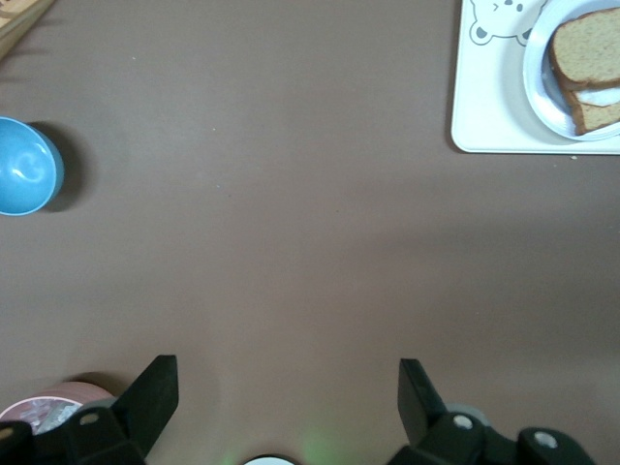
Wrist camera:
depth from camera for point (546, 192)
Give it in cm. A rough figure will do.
60 centimeters.
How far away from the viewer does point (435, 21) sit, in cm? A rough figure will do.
54 centimeters.
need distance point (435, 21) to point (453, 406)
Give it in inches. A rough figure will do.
25 inches.
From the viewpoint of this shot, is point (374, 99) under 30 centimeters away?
No.
